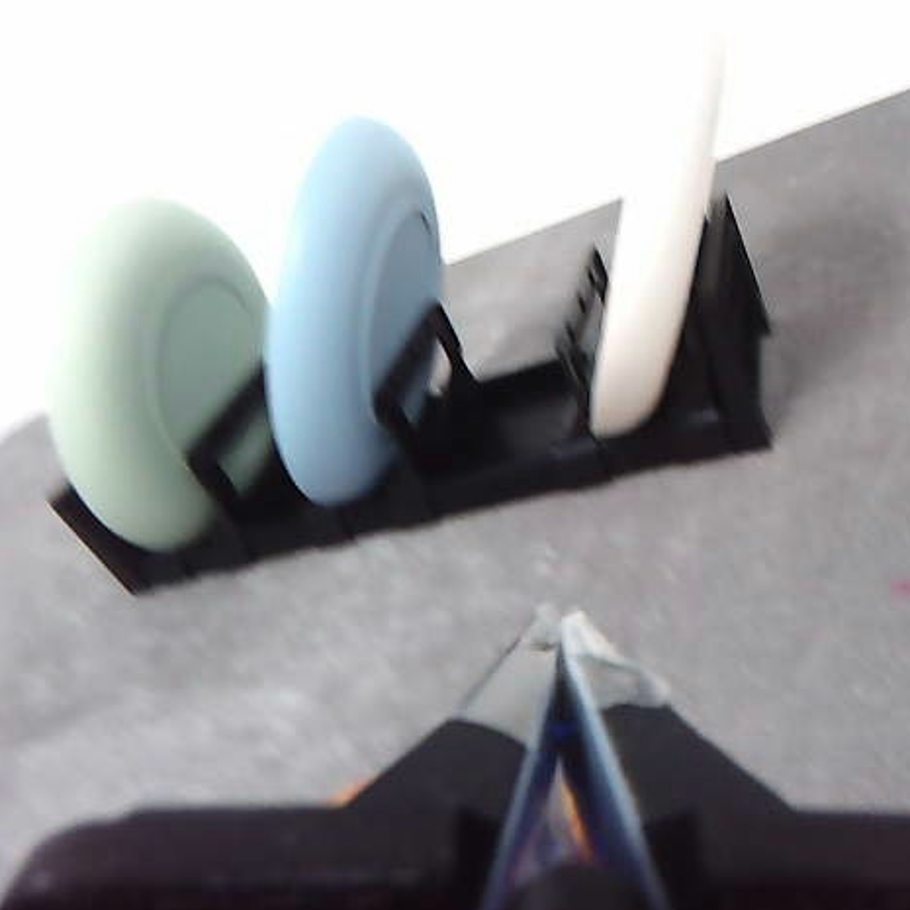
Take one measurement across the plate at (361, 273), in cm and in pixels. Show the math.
Actual size ≈ 17.5 cm
Edge pixels: (308, 498), (395, 134)
Apparent size = √((395 − 308)² + (498 − 134)²) = 374 px
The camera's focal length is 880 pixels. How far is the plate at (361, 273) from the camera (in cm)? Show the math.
Distance from the camera = focal length × actual size / apparent size = 880 × 17.5 / 374 = 41.2 cm
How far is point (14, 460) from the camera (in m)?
0.913
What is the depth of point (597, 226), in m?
0.734
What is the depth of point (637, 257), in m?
0.320
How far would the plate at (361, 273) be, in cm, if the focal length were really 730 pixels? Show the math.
Distance from the camera = focal length × actual size / apparent size = 730 × 17.5 / 374 = 34.2 cm
